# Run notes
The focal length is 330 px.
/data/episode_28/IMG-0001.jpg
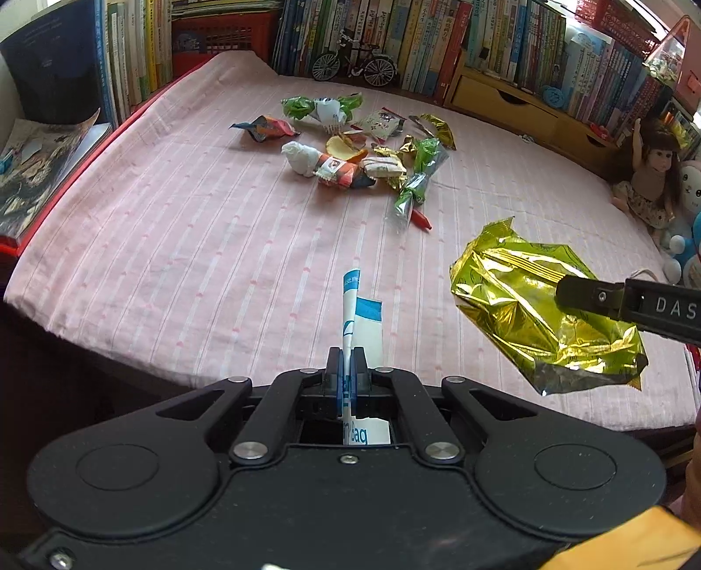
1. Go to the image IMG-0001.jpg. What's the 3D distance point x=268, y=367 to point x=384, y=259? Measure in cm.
15.4
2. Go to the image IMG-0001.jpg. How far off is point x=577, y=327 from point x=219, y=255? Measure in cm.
29.3
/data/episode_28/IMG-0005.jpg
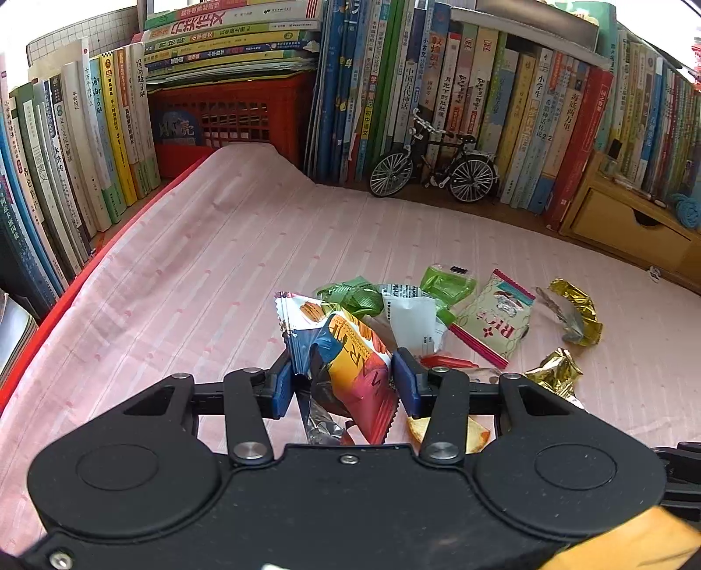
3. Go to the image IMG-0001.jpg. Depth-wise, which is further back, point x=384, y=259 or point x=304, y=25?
point x=304, y=25
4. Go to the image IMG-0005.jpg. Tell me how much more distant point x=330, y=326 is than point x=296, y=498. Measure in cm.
8.6
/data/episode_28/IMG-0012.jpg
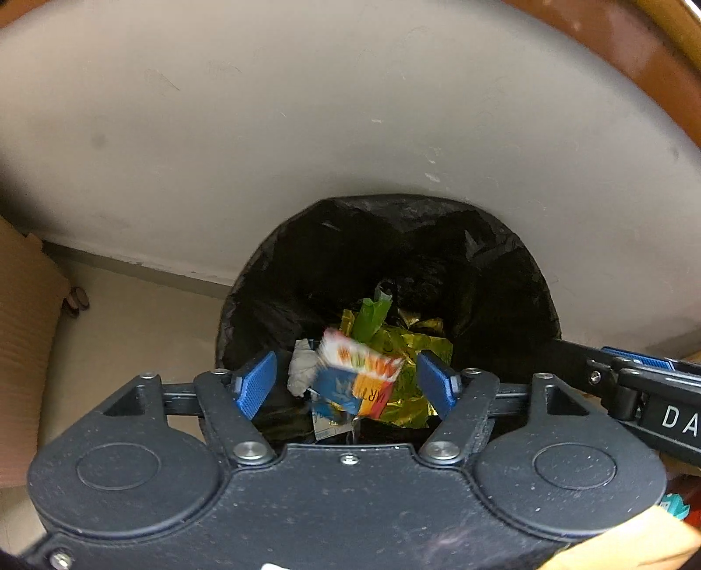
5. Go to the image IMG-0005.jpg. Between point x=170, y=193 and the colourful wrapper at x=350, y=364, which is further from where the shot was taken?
point x=170, y=193
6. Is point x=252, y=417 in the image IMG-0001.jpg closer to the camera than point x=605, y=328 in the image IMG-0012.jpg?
Yes
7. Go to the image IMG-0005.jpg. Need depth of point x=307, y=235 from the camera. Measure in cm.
32.9
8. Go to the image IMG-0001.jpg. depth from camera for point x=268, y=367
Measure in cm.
24.5
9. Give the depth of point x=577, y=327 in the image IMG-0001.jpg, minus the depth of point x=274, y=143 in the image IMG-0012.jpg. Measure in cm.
-10.5
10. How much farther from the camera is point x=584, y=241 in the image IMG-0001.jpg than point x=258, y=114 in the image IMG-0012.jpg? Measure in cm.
19.5
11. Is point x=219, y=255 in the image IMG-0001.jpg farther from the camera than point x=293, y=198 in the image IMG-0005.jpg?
No
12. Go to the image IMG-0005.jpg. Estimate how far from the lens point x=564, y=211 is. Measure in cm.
36.3
